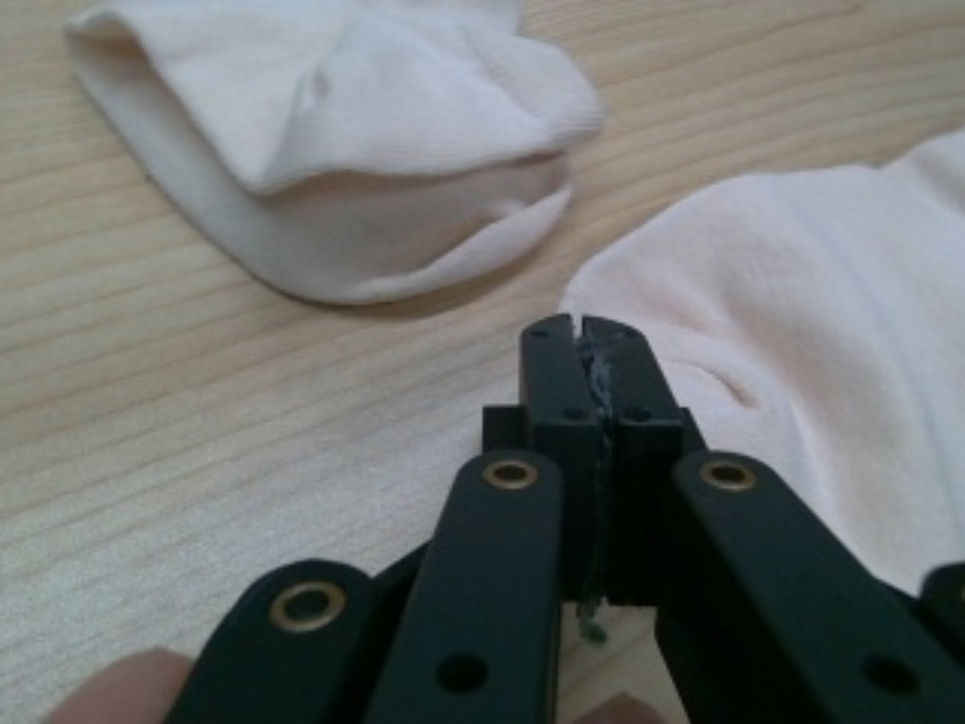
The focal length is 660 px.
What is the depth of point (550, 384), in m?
0.085
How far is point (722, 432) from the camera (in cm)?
10.1
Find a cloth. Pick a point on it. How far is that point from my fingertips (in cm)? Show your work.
Where the fingertips would meet: at (568, 405), depth: about 11.4 cm
Cloth: at (351, 128), depth: about 10.4 cm
Ahead = object depth - fingertip depth = 10.4 - 11.4 = -1.0 cm
Right of the fingertips: about -3.5 cm
Down from the fingertips: about -4.5 cm
Distance = sqrt(ahead^2 + right^2 + down^2) = sqrt((-1.0)^2 + (-3.5)^2 + (-4.5)^2) = 5.8 cm
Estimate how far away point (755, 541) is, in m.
0.062
